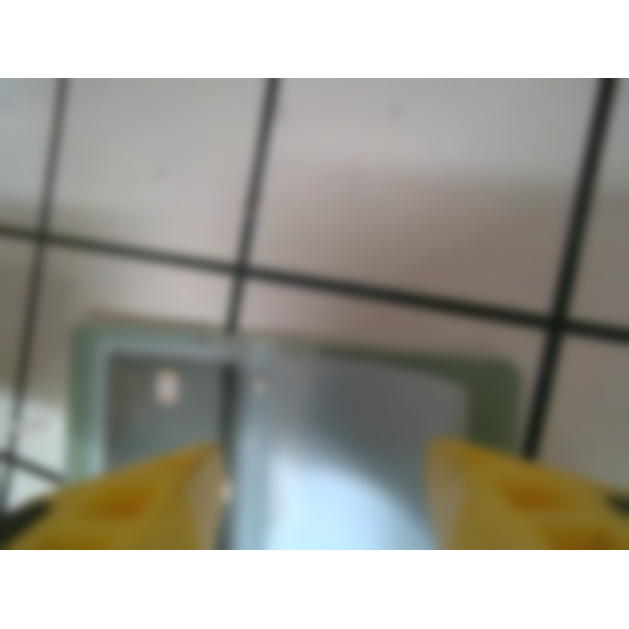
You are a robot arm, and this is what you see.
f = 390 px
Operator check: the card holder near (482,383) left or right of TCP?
right
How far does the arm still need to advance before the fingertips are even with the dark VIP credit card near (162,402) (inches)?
1.9
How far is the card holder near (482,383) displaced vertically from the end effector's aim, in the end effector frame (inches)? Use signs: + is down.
-0.2
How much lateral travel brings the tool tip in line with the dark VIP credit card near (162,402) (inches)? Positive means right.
-2.3
